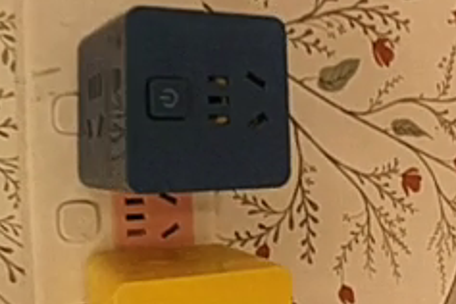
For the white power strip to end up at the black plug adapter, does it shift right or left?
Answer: Right.
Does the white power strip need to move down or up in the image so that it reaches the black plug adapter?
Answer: Down.
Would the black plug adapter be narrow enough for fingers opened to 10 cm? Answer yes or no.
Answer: Yes.
